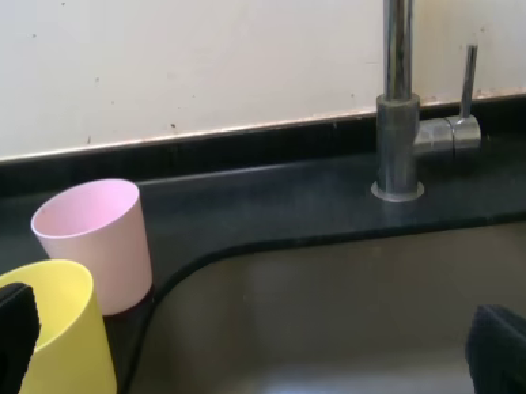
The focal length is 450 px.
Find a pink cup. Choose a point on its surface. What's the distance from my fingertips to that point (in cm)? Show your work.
Where the fingertips would meet: at (253, 319), depth ≈ 9.7 cm
Pink cup: at (86, 238), depth ≈ 29.7 cm
Forward = object depth - fingertip depth = 29.7 - 9.7 = 20.0 cm
Right of the fingertips ≈ -11.1 cm
Down from the fingertips ≈ 1.7 cm
Total distance = sqrt(forward^2 + right^2 + down^2) = sqrt(20.0^2 + (-11.1)^2 + 1.7^2) = 22.9 cm
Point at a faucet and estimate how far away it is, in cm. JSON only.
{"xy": [412, 137], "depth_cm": 39.5}
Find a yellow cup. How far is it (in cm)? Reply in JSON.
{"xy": [71, 372], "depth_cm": 22.4}
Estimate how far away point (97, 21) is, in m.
0.470
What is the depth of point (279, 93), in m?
0.501
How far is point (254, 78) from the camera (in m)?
0.494
